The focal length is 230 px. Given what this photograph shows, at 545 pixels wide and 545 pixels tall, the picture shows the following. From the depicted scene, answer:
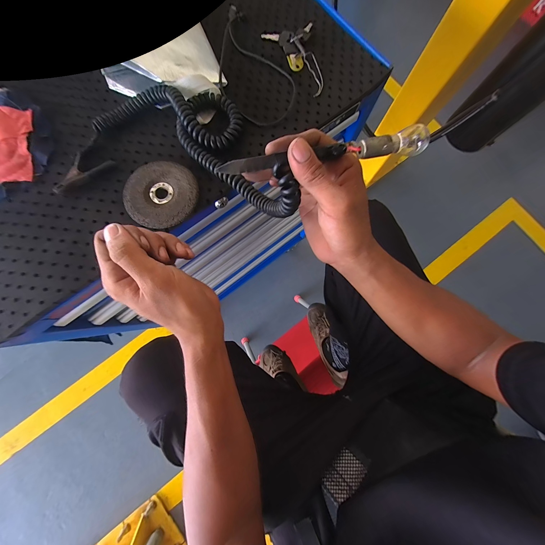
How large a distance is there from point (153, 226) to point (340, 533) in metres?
0.454

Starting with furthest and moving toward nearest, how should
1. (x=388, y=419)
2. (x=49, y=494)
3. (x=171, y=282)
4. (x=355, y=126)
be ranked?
1. (x=49, y=494)
2. (x=355, y=126)
3. (x=388, y=419)
4. (x=171, y=282)

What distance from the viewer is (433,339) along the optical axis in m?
0.302

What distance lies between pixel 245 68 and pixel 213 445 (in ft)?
1.700

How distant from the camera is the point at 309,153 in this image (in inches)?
7.75

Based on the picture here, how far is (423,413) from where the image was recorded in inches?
13.52

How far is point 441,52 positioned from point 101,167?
1.054 metres

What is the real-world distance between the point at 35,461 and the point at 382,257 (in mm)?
1732

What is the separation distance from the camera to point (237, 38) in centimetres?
37.3

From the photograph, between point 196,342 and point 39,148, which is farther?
point 39,148

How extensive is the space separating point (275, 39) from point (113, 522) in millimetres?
1725

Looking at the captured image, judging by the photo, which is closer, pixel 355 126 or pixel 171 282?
pixel 171 282

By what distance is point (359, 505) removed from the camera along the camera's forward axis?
29.1 cm

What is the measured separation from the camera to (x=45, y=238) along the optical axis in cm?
30.0

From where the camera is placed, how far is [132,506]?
40.62 inches

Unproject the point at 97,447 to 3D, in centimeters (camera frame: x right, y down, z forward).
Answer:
(-81.2, 81.3, 107.1)

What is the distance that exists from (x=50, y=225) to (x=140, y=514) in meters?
1.364

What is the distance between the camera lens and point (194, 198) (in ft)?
1.020

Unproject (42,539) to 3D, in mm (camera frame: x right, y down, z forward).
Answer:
(-981, 1139, 985)

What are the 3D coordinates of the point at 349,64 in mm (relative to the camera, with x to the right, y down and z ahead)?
(124, -334, 372)

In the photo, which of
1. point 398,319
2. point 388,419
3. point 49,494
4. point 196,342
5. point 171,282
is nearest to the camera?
point 171,282

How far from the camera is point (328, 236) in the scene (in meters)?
0.229

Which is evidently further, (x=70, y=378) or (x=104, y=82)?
(x=70, y=378)
